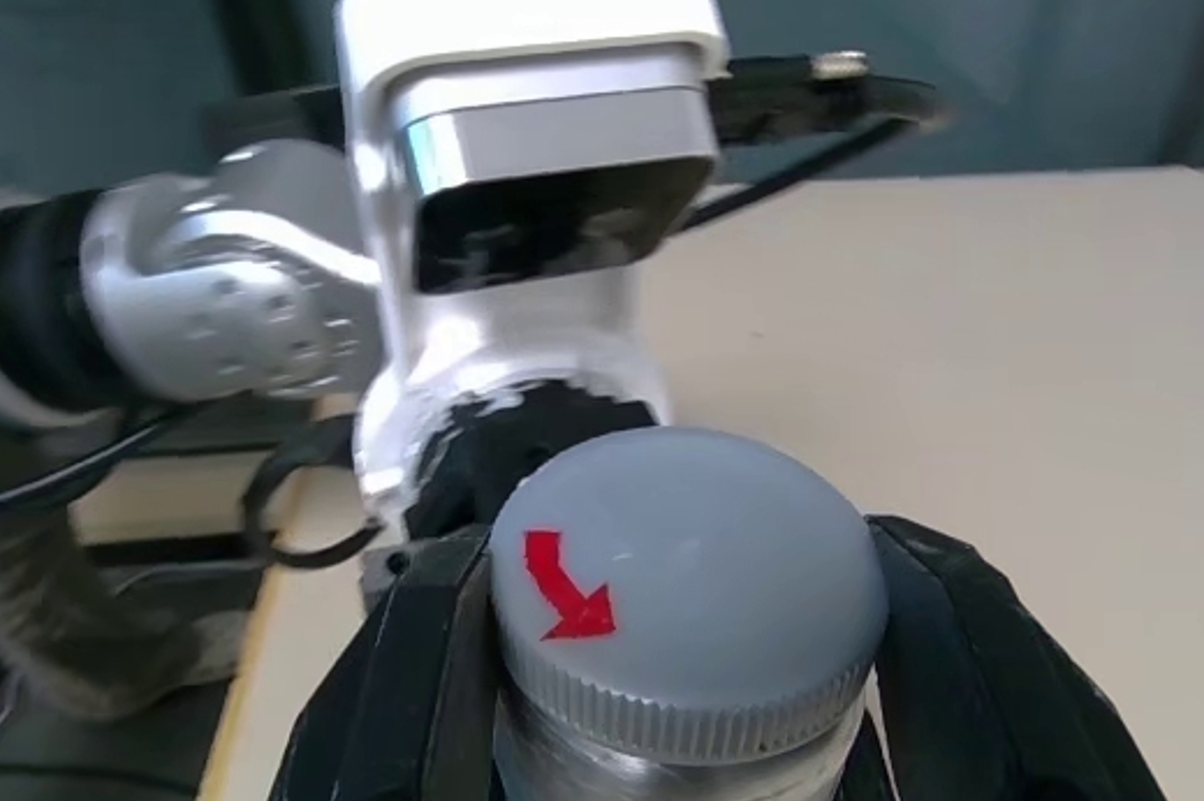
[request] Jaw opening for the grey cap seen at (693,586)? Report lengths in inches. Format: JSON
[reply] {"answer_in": 1.8}
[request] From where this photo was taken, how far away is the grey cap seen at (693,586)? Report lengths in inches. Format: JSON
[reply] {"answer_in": 4.2}
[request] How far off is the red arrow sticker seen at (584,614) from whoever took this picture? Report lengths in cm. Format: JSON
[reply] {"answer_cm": 10.4}
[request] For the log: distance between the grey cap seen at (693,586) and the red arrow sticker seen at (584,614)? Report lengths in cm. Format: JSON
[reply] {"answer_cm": 1.3}
